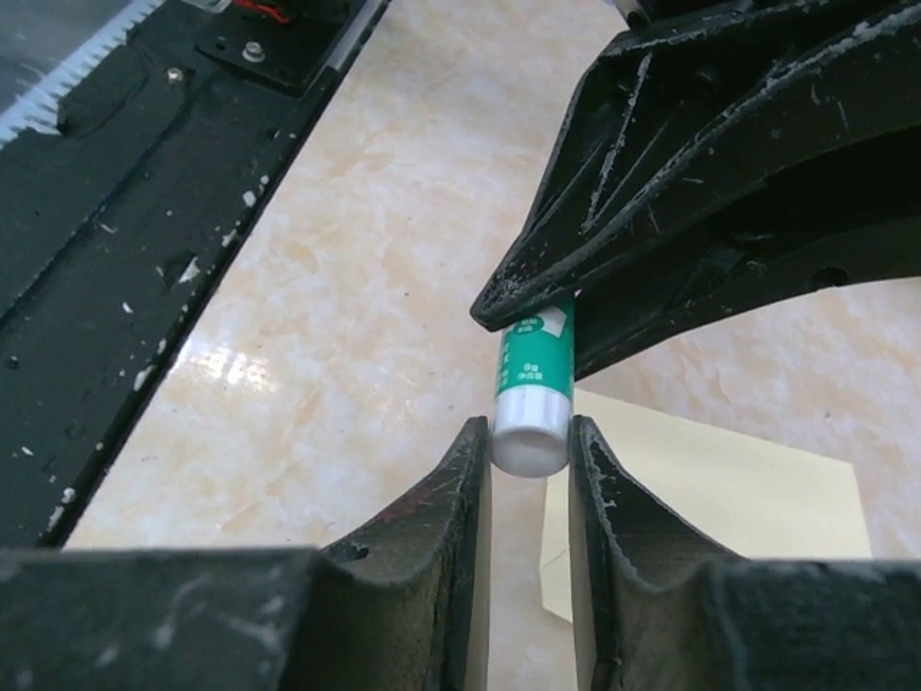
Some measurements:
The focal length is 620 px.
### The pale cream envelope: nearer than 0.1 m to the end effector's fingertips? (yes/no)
No

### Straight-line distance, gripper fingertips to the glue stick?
About 0.013 m

